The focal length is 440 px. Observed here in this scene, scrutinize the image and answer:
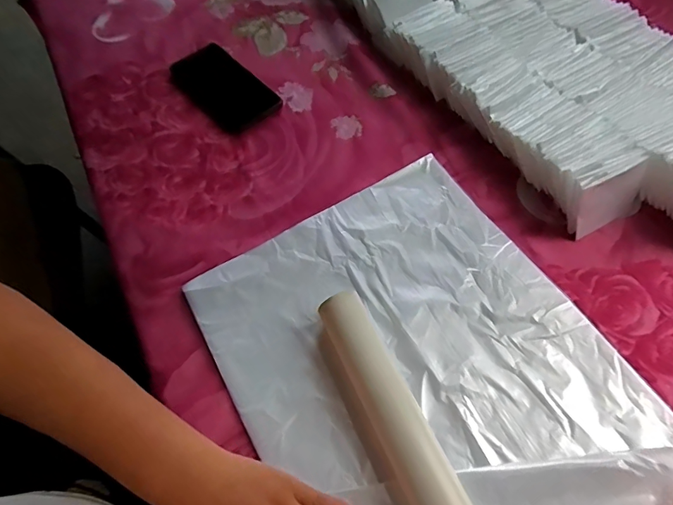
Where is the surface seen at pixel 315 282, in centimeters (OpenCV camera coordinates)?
(-2.0, 3.0, 43.2)

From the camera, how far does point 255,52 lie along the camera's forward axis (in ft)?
2.028

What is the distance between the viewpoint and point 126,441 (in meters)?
0.305

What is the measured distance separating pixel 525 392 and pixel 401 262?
0.526ft

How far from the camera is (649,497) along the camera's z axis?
0.310 m

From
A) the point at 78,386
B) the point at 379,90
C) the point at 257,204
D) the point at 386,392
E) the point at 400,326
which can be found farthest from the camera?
the point at 379,90

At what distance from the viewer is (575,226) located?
17.49 inches

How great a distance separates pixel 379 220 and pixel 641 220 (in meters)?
0.271

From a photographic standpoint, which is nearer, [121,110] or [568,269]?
[568,269]

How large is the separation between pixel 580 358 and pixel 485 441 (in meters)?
0.115

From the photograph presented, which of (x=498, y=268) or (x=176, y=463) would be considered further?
(x=498, y=268)

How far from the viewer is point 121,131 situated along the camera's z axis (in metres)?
0.560

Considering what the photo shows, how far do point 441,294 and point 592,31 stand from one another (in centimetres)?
40.0

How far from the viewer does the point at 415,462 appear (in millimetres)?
339

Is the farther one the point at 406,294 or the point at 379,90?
the point at 379,90

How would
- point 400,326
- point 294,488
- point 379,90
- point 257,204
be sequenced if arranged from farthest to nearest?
point 379,90 → point 257,204 → point 400,326 → point 294,488

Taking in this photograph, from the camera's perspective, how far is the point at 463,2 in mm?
581

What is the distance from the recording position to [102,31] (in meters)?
0.653

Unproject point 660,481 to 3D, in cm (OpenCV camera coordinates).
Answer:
(23.4, 16.5, 31.4)

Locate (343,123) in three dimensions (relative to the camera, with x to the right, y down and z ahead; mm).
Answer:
(8, -161, 549)

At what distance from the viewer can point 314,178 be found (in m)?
0.509

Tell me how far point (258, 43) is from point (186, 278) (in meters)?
0.366

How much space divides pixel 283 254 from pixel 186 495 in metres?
0.228
